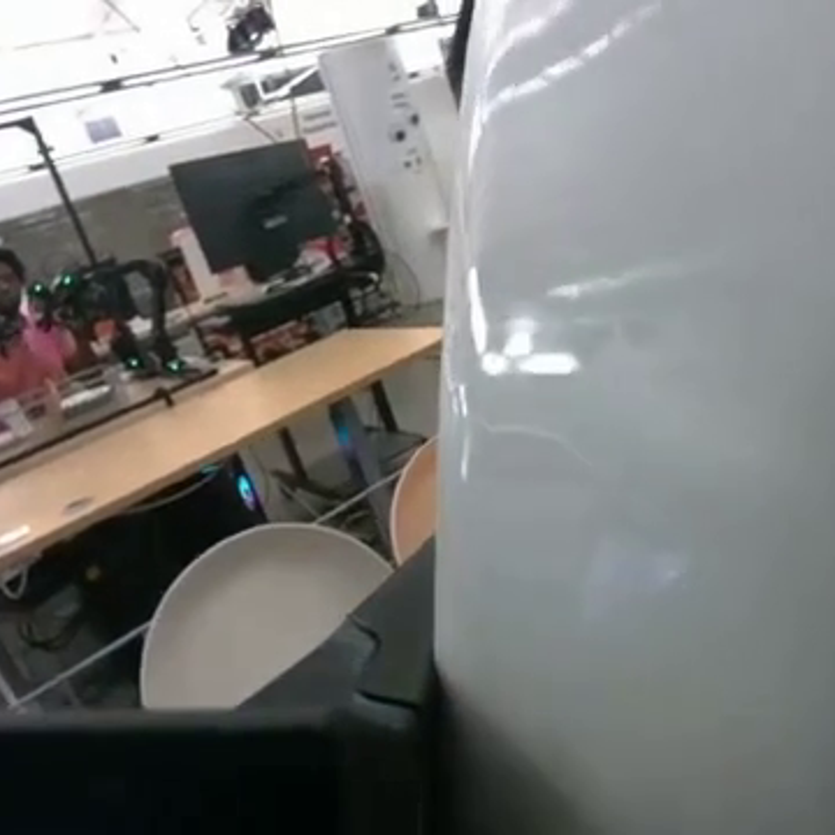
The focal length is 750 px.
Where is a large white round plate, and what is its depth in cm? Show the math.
Location: (277, 583)
Edges: (141, 694), (342, 533)
Size in the image = √((342 − 141)² + (694 − 533)²) = 258 px
Physical size ≈ 17.0 cm
Depth = focal length × physical size / size in the image = 750 × 17.0 / 258 = 49.4 cm
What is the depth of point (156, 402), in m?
2.525
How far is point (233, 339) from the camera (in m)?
3.113
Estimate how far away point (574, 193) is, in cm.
7.4
